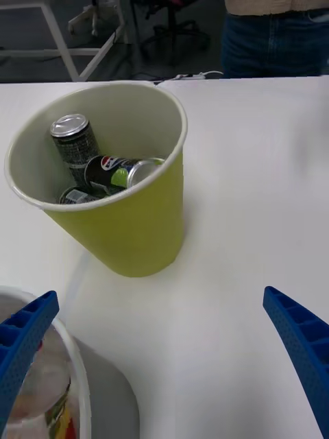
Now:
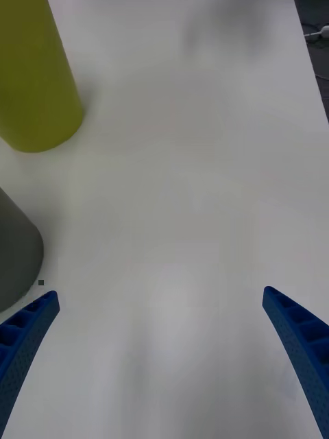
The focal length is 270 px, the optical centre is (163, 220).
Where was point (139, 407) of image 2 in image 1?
out of view
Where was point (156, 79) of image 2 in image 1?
[264, 201]
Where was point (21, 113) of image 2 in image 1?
[131, 256]
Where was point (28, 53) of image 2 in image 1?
[157, 215]
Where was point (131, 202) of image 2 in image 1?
[243, 374]
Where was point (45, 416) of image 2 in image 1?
out of view
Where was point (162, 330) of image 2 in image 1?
out of view
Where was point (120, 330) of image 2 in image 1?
out of view
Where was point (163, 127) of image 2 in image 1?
[277, 269]
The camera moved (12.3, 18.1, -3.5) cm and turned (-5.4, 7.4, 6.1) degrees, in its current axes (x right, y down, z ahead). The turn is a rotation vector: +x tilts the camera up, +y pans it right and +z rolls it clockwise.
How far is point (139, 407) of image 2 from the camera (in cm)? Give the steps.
Same point in image 1: out of view, so can't triangulate
Estimated depth ≈ 28.7 cm
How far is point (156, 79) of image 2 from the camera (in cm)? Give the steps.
Same point in image 1: (264, 201)
Lens distortion: small
Without the rotation = (264, 201) rotated by (5.4, -7.4, -6.1) degrees = (223, 168)
Shift in y = 168 - 79 = 89 px
Pixels from centre = 168 - 220 = -52 px
Depth = (focal length * move down - pixels from centre * move ahead) / shift = (270 * 18.1 - (-52) * (-3.5)) / 89 = (4887 - 182) / 89 = 4705 / 89 = 52.9 cm
